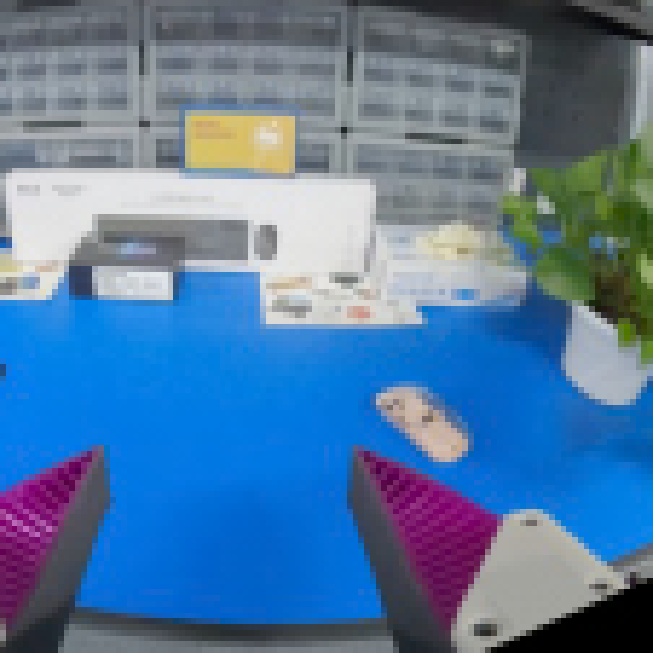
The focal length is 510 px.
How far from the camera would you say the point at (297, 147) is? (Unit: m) 0.698 meters or so.
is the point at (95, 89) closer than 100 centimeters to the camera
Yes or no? Yes
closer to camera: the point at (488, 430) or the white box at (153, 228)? the point at (488, 430)
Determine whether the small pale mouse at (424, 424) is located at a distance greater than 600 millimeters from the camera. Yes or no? No
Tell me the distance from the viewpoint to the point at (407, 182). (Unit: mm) Its depth is about 753 millimeters.
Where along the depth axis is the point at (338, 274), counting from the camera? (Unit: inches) Somewhere near 29.4 inches.
